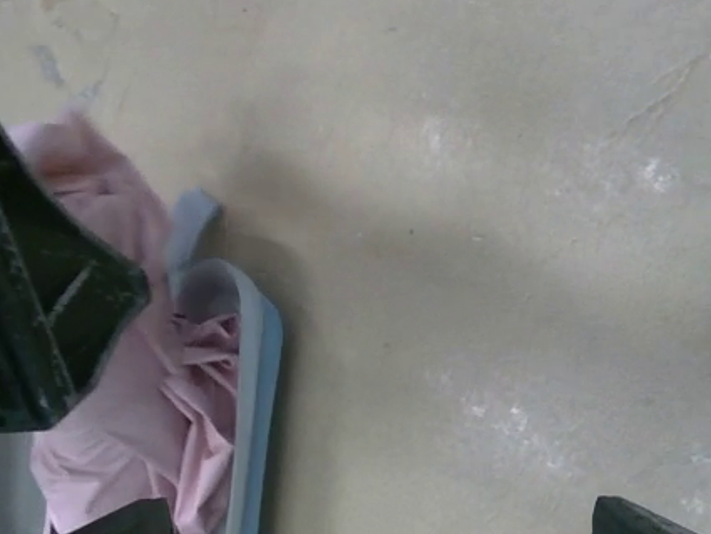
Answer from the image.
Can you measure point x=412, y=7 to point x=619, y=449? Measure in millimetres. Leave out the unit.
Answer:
170
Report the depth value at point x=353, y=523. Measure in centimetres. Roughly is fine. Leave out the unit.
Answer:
29
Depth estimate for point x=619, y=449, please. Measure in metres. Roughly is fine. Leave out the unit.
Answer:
0.22
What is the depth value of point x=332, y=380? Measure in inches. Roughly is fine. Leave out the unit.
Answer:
12
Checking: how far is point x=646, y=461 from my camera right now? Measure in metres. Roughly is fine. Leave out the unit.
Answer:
0.22
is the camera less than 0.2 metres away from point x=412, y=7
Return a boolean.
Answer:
False
